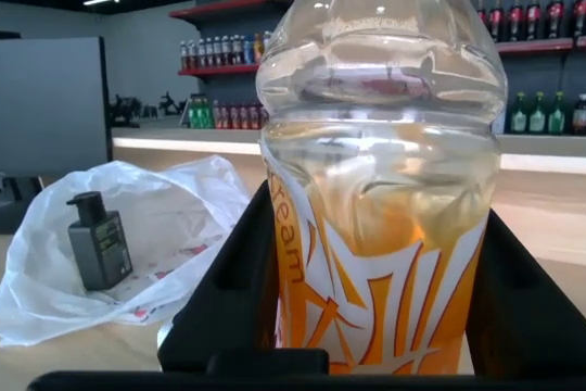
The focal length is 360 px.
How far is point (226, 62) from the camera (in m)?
2.264
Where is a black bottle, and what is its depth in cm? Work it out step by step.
Location: (97, 234)
Opposite edges: (85, 192), (110, 287)
Span in pixels = √((110 - 85)² + (287 - 192)²) = 98 px
Actual span ≈ 14.7 cm
Depth = focal length · actual span / span in pixels = 360 · 14.7 / 98 = 54.0 cm
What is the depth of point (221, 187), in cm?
55.8
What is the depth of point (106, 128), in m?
0.773
